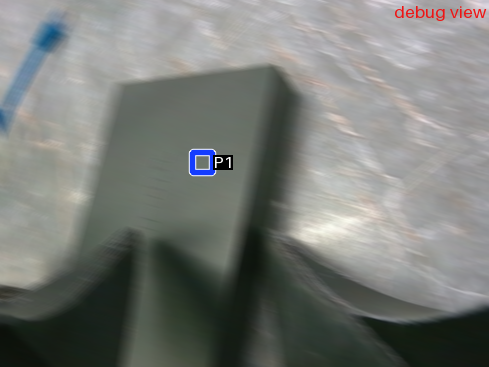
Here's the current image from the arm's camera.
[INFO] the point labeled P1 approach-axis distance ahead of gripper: 1.0 inches
